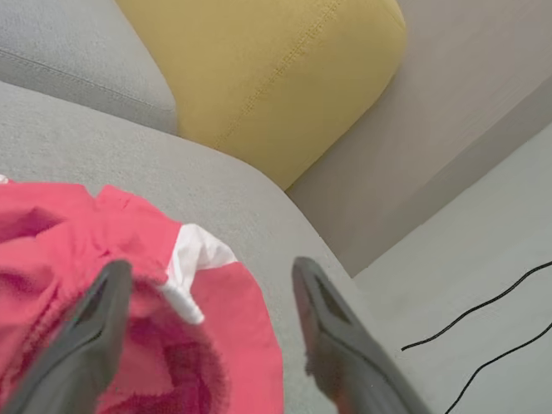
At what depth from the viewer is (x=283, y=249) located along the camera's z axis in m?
0.485

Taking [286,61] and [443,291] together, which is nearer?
[286,61]

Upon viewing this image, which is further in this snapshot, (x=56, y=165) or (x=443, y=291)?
(x=443, y=291)

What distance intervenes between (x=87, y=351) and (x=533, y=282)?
102.9cm

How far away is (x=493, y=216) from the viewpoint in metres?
0.905

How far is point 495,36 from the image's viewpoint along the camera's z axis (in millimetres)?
763

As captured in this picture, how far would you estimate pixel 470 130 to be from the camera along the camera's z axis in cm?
75.6

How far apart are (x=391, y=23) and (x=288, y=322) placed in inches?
22.15

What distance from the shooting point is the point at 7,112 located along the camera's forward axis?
0.945ft

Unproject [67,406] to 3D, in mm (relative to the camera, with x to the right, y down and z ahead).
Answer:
(-34, 33, 60)

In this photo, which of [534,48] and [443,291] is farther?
[443,291]

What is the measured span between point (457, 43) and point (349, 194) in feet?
1.051

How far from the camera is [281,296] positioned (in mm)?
395

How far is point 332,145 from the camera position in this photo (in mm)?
880

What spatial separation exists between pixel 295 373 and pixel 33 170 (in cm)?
25.1

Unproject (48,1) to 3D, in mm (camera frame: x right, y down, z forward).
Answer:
(-333, -306, 570)

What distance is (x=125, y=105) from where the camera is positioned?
606 mm
